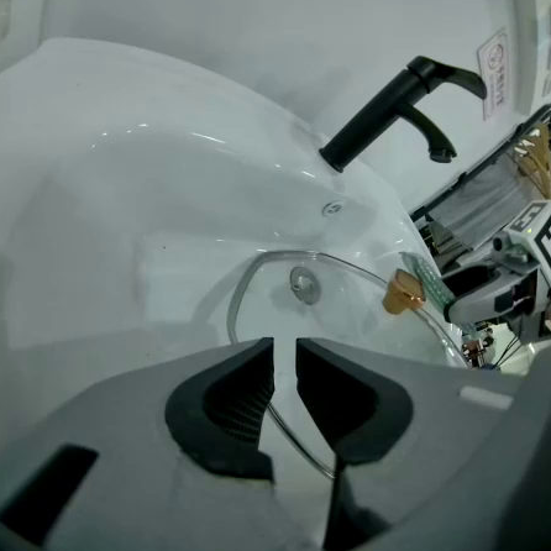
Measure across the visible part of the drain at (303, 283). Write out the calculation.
Actual span ≈ 6.1 cm
Edges: (293, 268), (316, 302)
Span in pixels = √((316 - 293)² + (302 - 268)²) = 41 px
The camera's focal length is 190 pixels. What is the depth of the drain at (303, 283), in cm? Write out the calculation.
Distance = focal length · actual span / span in pixels = 190 · 6.1 / 41 = 28.3 cm
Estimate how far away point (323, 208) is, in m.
0.235
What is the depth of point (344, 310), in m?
0.291
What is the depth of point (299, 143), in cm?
20.4
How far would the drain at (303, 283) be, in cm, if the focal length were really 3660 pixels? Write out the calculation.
Distance = focal length · actual span / span in pixels = 3660 · 6.1 / 41 = 544.5 cm
